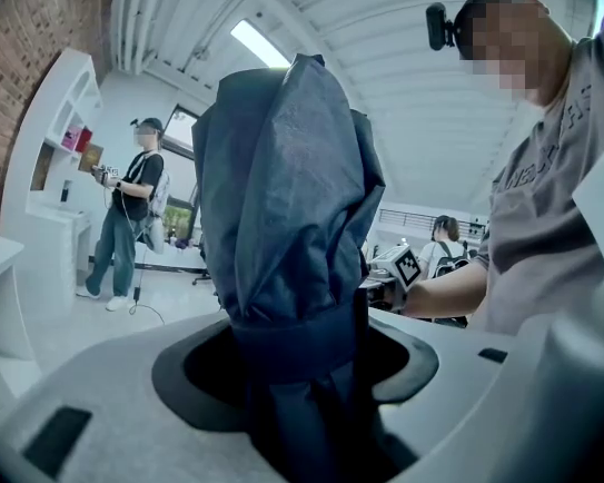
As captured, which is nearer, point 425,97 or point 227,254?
point 227,254

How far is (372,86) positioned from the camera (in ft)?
4.63

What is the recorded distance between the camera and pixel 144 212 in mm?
1121

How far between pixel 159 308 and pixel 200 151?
202.9 centimetres

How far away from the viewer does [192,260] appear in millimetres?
2518

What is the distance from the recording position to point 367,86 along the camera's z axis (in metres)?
1.43

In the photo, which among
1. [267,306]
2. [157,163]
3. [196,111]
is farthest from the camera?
[196,111]

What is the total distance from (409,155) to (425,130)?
693 mm

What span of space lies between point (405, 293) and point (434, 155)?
125.56 inches

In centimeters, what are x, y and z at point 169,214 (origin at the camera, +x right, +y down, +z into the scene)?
(-220.5, -42.0, 231.4)

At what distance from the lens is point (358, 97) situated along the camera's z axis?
5.377 feet

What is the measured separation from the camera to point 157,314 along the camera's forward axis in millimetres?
1254

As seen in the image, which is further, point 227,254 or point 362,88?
point 362,88

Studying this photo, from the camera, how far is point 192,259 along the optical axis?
8.249 ft

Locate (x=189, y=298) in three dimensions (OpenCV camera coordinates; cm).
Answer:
(-136.1, 73.2, 178.3)

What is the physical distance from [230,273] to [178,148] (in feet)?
10.66

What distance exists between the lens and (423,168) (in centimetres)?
270.5

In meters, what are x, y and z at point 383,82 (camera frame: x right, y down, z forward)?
(0.944, -1.733, 1.314)

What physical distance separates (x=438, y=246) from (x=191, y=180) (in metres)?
3.46

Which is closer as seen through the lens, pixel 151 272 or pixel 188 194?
pixel 151 272

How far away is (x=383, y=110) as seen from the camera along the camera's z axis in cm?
174.1

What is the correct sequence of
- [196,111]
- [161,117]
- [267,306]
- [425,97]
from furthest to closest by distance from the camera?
[196,111] > [161,117] > [425,97] > [267,306]

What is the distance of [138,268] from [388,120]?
4194 millimetres
